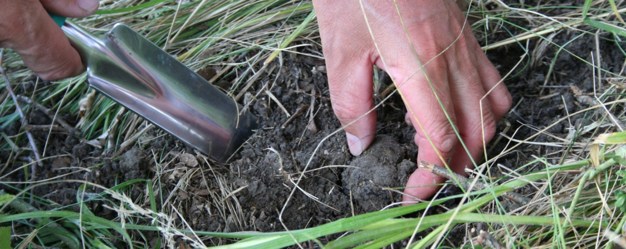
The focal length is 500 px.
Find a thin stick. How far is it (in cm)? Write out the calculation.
Pixel: (468, 182)
Edge pixels: (419, 164), (529, 202)
Size in pixels = √((529 − 419)² + (202 − 164)²) = 116 px
Real size ≈ 5.3 cm
Depth = focal length × real size / size in pixels = 500 × 5.3 / 116 = 22.8 cm
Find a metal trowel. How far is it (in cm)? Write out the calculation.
Pixel: (161, 90)
Edge pixels: (51, 14), (242, 142)
Size in pixels = √((242 − 51)² + (142 − 14)²) = 230 px
Real size ≈ 14.0 cm
Depth = focal length × real size / size in pixels = 500 × 14.0 / 230 = 30.4 cm
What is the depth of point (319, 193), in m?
0.279
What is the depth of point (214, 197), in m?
0.286
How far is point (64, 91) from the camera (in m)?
0.371
